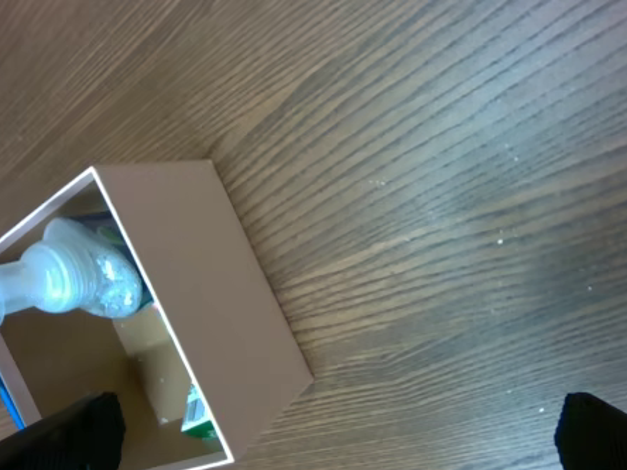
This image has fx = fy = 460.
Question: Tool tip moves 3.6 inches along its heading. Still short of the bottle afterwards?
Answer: yes

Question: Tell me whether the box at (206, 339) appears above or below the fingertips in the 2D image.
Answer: above

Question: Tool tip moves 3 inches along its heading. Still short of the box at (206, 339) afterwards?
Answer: yes

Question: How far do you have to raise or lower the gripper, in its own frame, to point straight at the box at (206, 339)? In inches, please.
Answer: 4 inches down

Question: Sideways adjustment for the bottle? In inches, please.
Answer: 6 inches to the left

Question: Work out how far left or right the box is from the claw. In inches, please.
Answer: 3 inches to the left

